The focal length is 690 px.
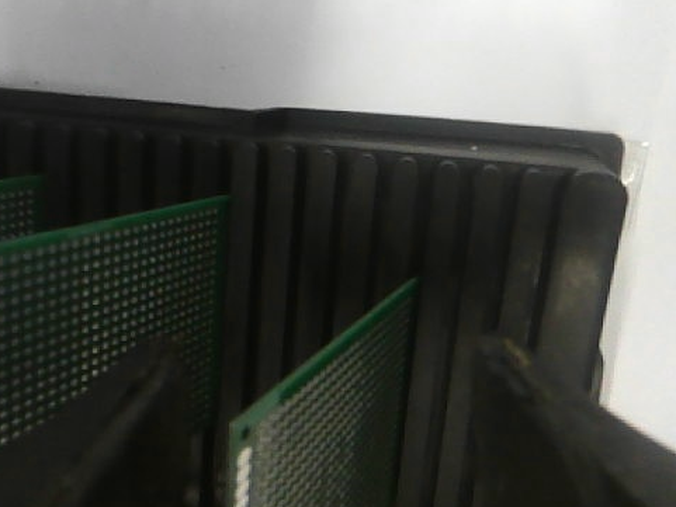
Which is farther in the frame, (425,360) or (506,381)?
(425,360)

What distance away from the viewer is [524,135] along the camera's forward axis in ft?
0.605

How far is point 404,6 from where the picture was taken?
18.5 cm

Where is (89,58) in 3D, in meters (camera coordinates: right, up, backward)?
(-0.073, 0.057, -0.198)

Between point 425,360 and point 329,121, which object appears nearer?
point 425,360

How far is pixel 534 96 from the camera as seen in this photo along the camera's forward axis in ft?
0.605

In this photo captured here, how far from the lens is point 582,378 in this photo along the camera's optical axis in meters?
0.163

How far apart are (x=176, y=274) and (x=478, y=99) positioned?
0.093 metres

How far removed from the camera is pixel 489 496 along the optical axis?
0.115 m

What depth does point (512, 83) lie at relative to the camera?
0.185 m

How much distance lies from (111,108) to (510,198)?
10.5 cm

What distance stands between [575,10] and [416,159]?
64 mm

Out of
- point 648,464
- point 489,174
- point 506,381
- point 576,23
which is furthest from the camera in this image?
point 576,23

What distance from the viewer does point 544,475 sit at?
9.6cm

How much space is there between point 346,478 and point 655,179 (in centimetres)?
11.2

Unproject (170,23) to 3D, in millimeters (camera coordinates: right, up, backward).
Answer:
(-48, 66, -193)

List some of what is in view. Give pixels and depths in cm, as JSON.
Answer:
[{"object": "endmost circuit board", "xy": [347, 436], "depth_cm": 14.1}, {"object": "black slotted rack", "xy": [430, 186], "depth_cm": 15.8}]

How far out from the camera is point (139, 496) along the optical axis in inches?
3.77
